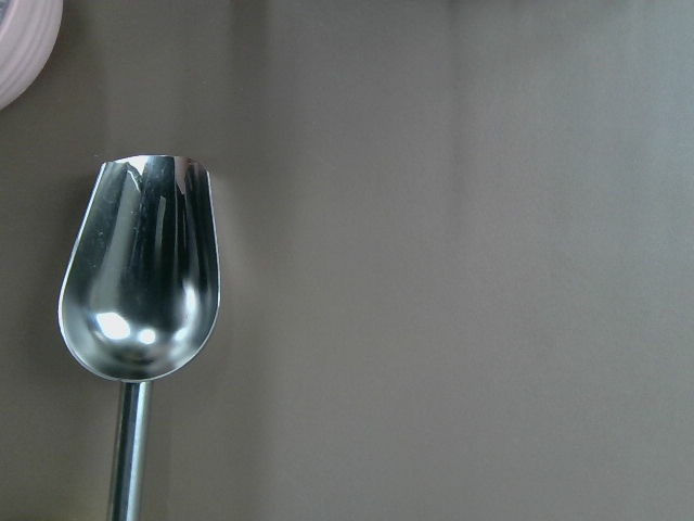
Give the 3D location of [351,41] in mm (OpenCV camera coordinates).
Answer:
(2, -149, 344)

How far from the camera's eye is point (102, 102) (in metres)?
0.344

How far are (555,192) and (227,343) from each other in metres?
0.251

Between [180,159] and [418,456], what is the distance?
260 millimetres

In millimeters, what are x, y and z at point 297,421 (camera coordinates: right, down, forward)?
(-35, 114, 350)

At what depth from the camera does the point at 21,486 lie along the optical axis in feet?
1.145

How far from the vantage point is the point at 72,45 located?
0.343 meters

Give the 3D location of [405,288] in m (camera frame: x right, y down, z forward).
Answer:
(0.039, 0.020, 0.348)

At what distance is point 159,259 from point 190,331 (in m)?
0.050

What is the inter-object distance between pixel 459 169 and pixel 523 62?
0.282 feet

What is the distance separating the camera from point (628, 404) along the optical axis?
351mm

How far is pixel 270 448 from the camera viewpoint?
350mm

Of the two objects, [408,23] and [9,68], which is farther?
[408,23]

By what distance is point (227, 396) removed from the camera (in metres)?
0.349

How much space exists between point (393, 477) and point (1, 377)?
282 millimetres

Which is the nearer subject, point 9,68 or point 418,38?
point 9,68

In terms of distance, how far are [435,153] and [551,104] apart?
87 mm

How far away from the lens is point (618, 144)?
347mm

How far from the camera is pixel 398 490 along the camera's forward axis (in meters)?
0.351

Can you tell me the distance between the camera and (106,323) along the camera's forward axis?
310mm

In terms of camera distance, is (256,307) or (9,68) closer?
(9,68)
